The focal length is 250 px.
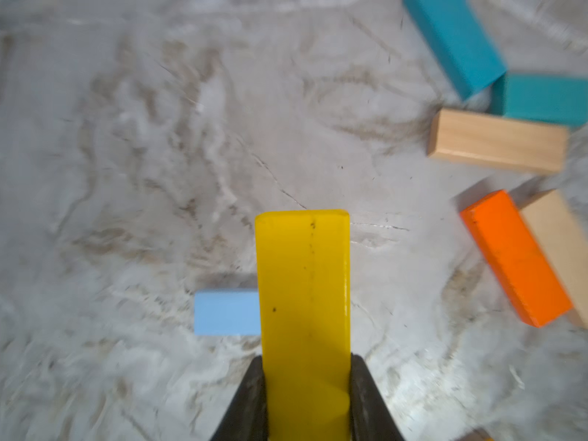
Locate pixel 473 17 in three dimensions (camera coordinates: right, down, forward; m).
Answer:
(0.123, -0.130, 0.167)

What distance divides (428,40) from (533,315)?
19.3 cm

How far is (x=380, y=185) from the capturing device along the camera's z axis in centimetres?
18.1

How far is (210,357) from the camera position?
18.5 cm

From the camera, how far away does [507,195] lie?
16.1 cm

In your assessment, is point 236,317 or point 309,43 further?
point 309,43

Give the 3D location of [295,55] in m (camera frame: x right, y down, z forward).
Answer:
(0.002, -0.117, 0.193)

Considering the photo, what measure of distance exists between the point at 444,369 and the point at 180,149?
9.75 inches

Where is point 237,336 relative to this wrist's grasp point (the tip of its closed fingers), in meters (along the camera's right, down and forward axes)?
(-0.047, 0.027, 0.091)

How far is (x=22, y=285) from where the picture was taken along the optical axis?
0.202 metres

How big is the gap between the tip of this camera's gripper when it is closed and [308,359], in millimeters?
21

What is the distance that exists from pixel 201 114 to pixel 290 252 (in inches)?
6.46

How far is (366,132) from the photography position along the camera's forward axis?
0.185 meters

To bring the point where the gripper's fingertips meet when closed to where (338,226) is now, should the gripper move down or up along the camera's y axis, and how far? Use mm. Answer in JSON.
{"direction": "up", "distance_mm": 52}

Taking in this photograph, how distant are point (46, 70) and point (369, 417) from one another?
0.304 metres

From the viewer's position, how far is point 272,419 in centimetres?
7.9

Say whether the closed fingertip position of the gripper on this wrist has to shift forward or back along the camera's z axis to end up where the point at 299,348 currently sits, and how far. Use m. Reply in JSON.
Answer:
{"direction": "back", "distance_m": 0.017}

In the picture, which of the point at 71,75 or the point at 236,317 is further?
the point at 71,75

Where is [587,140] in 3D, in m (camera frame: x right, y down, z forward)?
(0.217, -0.055, 0.172)

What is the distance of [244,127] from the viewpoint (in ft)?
0.633

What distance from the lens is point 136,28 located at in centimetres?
20.6

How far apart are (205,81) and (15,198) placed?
171mm

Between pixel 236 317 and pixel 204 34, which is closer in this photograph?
pixel 236 317

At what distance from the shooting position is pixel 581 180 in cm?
17.1

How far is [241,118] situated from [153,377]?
0.194 meters
